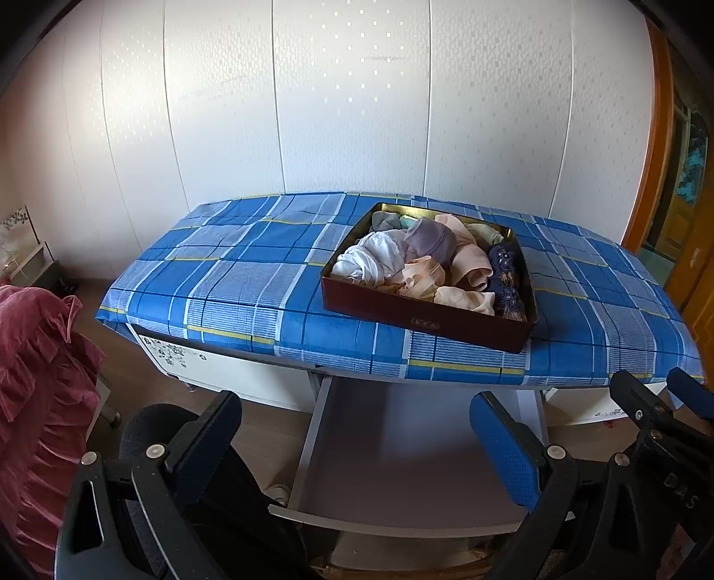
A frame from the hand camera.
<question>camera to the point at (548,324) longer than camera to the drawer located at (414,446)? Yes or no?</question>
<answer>No</answer>
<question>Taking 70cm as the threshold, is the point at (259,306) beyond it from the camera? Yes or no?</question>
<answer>No</answer>
